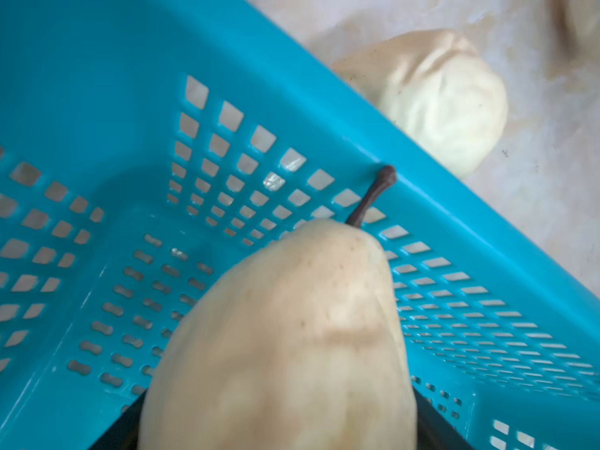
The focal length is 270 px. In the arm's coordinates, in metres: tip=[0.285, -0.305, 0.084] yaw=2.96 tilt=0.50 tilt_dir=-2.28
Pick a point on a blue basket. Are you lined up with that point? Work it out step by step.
Blue basket: pixel (24, 327)
Where the gripper would land: (252, 314)
Error right in the picture ≈ -0.105 m
Error up in the picture ≈ 0.008 m, after correcting for the viewing angle (in raw pixels, the point is below the landing spot)
Picture right, in the arm's axes = (cos(yaw), sin(yaw)) = (cos(2.96), sin(2.96)) = (-0.984, 0.181)
Picture up, in the arm's axes = (-sin(yaw), cos(yaw)) = (-0.181, -0.984)
Move = error right × picture right + error up × picture up = -0.105 × (-0.984, 0.181) + 0.008 × (-0.181, -0.984) = (0.102, -0.027) m
Goal = tip + move = (0.285, -0.305) + (0.102, -0.027) = (0.387, -0.332) m
Distance to move = √(0.102² + (-0.027)²) = 0.106 m
Lined up (within 0.02 m)? 0.106 ≥ 0.02, so no
